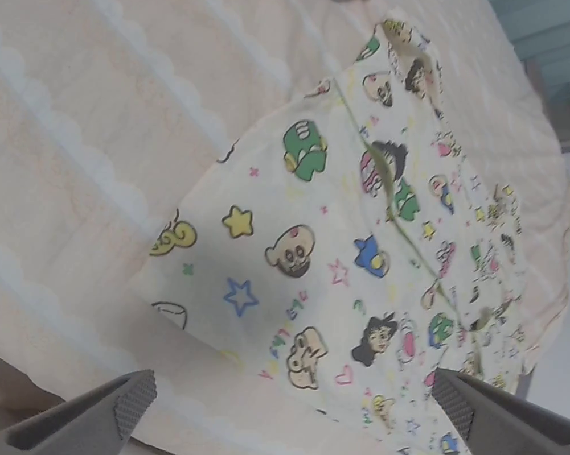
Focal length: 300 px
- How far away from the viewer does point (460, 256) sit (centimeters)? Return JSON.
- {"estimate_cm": 36.7}
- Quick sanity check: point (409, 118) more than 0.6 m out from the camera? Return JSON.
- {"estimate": false}
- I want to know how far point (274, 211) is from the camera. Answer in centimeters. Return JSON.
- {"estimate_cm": 20.9}
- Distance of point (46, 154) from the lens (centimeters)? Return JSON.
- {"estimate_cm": 13.8}
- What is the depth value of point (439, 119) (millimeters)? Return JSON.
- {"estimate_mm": 364}
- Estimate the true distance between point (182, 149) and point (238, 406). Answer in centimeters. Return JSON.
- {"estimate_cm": 18.3}
